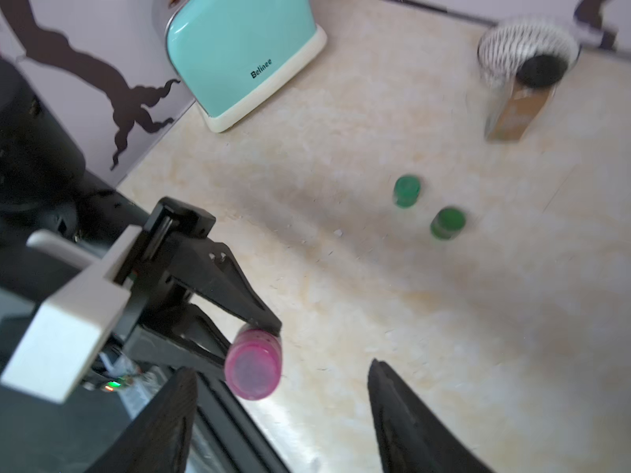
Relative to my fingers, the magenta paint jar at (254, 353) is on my left.
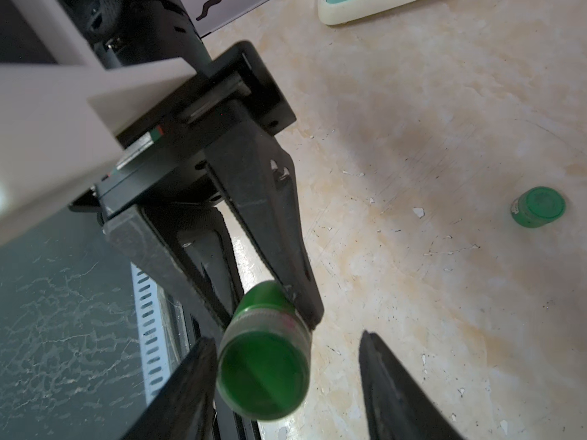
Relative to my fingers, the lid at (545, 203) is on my right.
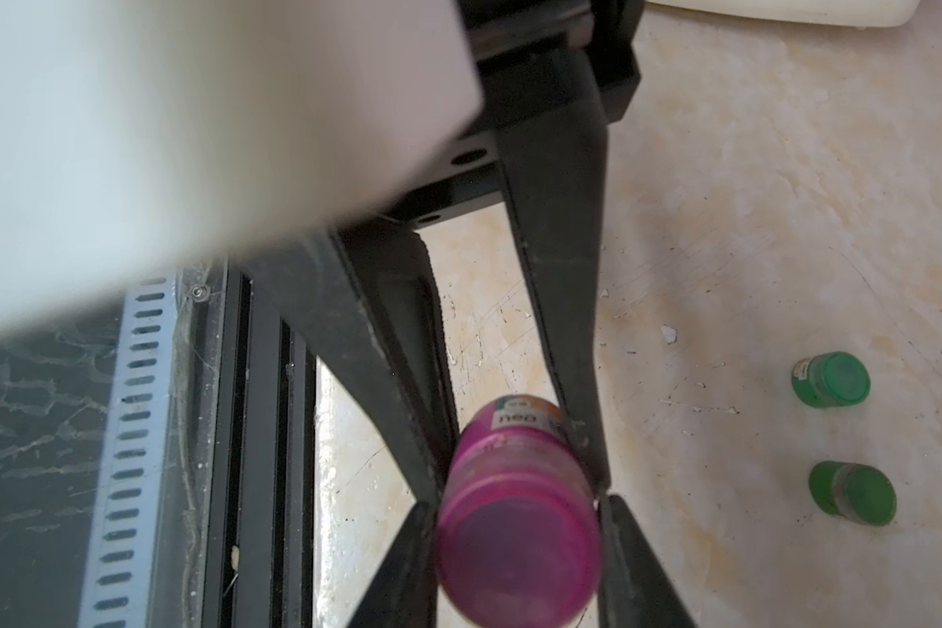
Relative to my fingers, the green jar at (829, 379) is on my right.
